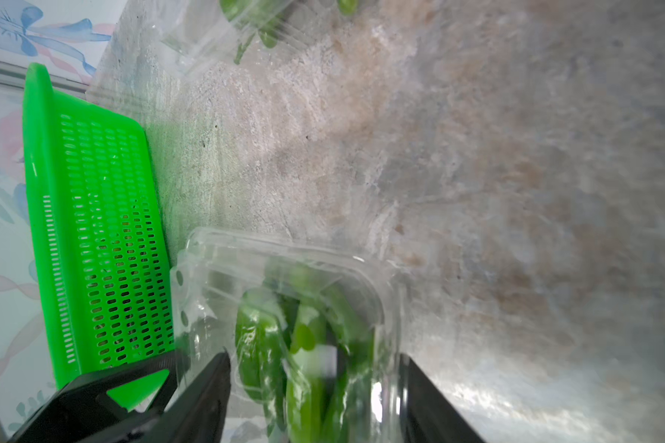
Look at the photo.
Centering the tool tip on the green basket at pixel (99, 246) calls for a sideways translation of 8.6 inches left.
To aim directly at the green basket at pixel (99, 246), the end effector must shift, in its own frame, down.
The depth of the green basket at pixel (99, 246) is 9.9 inches.
